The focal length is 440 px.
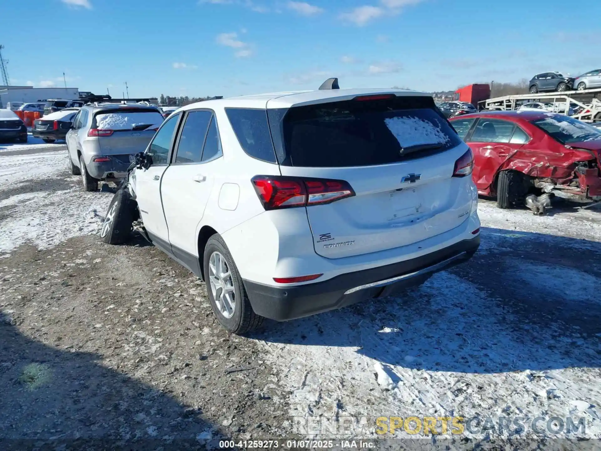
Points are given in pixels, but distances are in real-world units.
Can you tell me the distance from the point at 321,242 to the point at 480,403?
1.37 metres

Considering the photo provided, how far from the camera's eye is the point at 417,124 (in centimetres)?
340

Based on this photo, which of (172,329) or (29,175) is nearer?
(172,329)

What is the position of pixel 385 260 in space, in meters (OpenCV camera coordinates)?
(0.58, 0.23, 3.02)

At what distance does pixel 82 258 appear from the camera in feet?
18.4

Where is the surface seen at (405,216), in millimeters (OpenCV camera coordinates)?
(730, -62, 3100)

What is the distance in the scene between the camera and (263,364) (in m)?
3.20

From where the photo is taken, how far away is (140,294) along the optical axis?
4477 mm

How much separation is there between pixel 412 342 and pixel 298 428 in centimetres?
123

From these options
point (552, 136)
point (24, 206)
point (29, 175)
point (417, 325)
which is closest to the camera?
point (417, 325)

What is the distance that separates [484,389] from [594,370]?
0.80 meters

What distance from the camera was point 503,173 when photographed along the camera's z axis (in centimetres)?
726

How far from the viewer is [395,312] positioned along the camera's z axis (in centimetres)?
388

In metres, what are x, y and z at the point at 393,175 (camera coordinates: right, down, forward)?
(0.62, -0.34, 2.99)

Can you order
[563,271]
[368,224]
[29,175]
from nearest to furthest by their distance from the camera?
1. [368,224]
2. [563,271]
3. [29,175]

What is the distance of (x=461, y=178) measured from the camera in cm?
350

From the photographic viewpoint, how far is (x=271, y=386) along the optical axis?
9.71 ft

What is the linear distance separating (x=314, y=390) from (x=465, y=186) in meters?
1.95

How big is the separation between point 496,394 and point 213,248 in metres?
2.22

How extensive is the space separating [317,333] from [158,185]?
2224mm

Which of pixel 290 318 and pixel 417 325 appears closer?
pixel 290 318

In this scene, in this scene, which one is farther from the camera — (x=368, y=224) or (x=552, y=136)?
(x=552, y=136)

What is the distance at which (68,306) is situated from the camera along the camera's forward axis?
426 centimetres
